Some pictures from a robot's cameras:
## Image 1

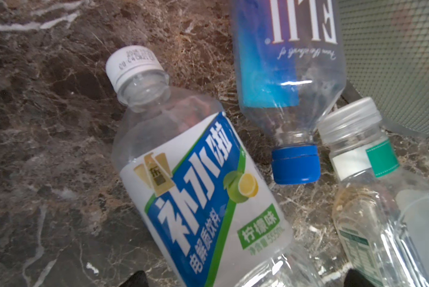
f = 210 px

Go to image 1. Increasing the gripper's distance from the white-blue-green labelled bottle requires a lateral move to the left.
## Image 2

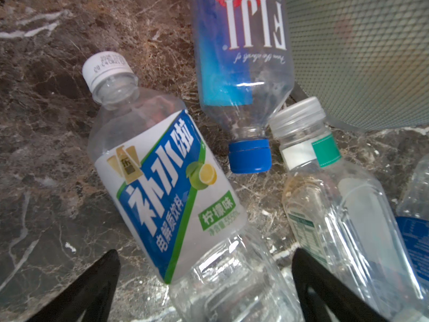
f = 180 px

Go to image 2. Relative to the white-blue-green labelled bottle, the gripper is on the left.
